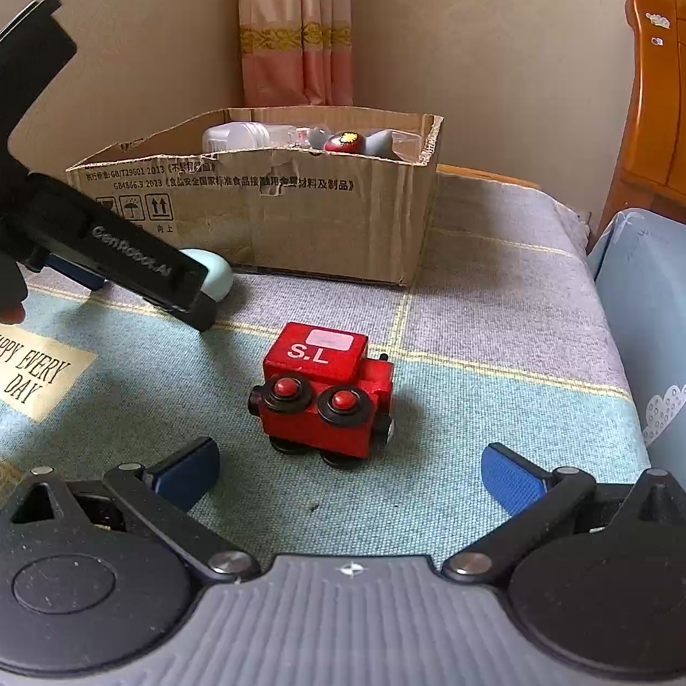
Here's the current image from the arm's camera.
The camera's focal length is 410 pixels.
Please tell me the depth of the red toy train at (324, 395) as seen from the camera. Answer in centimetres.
Somewhere near 13.9 centimetres.
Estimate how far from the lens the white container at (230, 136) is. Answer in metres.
The depth is 0.317 metres.
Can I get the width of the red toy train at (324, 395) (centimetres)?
It's about 4.7 centimetres across.
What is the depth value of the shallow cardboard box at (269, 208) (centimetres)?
The shallow cardboard box at (269, 208) sits about 21.9 centimetres away.
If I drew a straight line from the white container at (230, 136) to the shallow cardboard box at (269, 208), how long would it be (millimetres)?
Approximately 159 millimetres.
